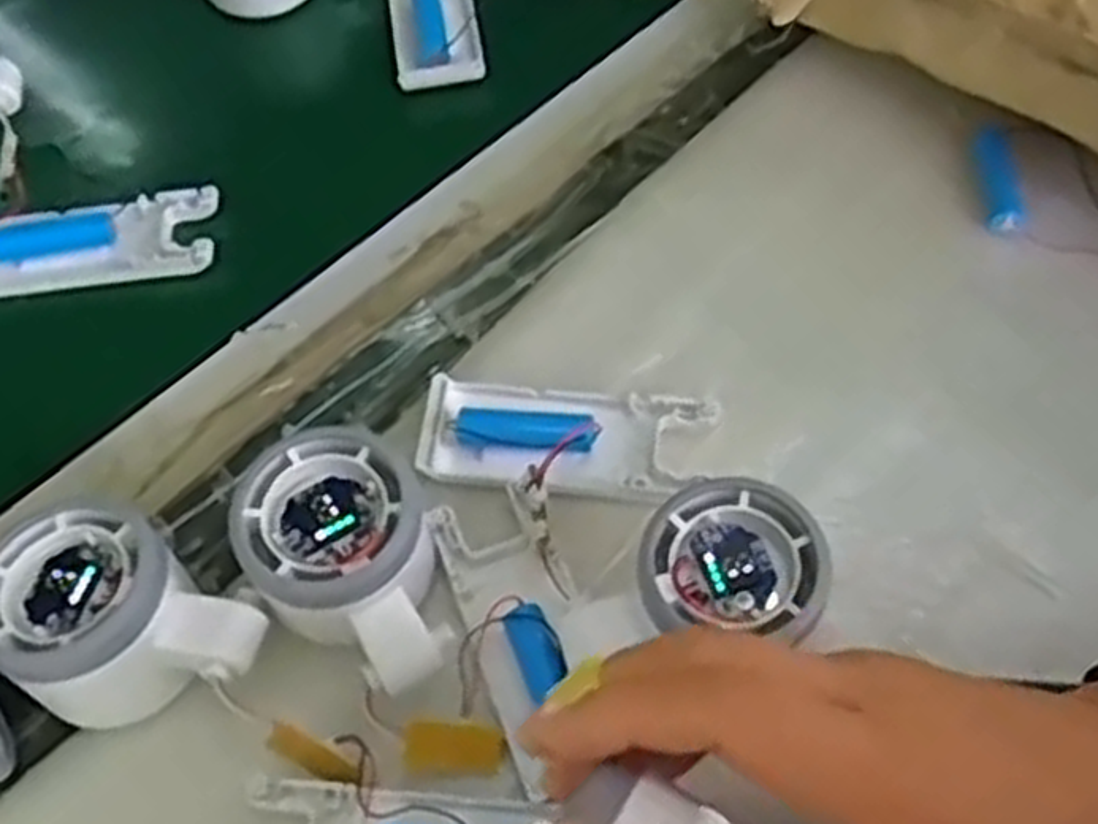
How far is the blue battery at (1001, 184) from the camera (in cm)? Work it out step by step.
Edge pixels: (985, 125), (1010, 231)
Real size ~ 4.4 cm
Apparent size = sqrt((1010 - 985)**2 + (231 - 125)**2) = 109 px
Focal length ~ 1200 px
Depth = focal length * real size / apparent size = 1200 * 4.4 / 109 = 48.4 cm
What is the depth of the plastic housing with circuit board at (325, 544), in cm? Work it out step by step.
Edge pixels: (384, 441), (386, 692)
Real size ~ 8.0 cm
Apparent size = sqrt((386 - 384)**2 + (692 - 441)**2) = 251 px
Depth = focal length * real size / apparent size = 1200 * 8.0 / 251 = 38.2 cm
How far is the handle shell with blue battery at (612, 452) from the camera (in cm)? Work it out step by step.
Edge pixels: (427, 395), (718, 421)
Real size ~ 10.5 cm
Apparent size = sqrt((718 - 427)**2 + (421 - 395)**2) = 292 px
Depth = focal length * real size / apparent size = 1200 * 10.5 / 292 = 43.2 cm
